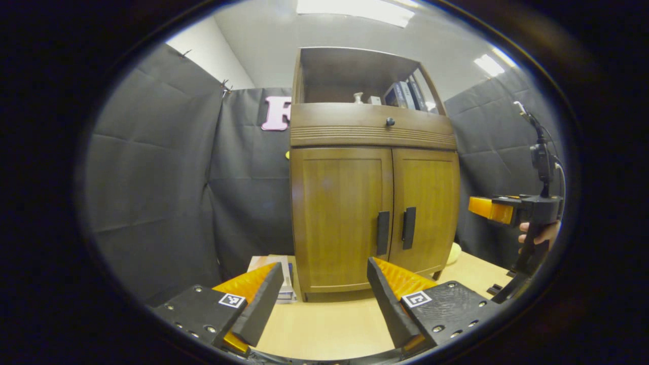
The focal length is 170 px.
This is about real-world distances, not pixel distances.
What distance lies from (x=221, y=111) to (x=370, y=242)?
4.058 ft

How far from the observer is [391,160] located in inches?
17.49

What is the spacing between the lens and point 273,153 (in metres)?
0.959

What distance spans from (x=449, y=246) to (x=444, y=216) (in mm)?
159

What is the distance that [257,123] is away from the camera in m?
0.958

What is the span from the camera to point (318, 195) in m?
0.438

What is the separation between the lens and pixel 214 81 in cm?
74.3

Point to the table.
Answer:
[324,329]

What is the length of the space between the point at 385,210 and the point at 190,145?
962mm

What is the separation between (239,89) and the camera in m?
0.932

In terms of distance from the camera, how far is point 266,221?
0.895 metres

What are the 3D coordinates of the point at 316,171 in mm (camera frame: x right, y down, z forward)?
(-20, -42, 437)

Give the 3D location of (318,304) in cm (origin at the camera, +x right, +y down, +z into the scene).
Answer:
(-1.8, 51.7, 45.4)

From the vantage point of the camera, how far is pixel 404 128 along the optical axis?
44.4cm

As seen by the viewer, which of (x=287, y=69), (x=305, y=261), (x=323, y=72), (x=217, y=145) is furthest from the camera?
(x=287, y=69)

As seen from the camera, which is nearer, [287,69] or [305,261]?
[305,261]

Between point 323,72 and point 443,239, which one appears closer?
point 443,239

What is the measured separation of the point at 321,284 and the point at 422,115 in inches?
29.06
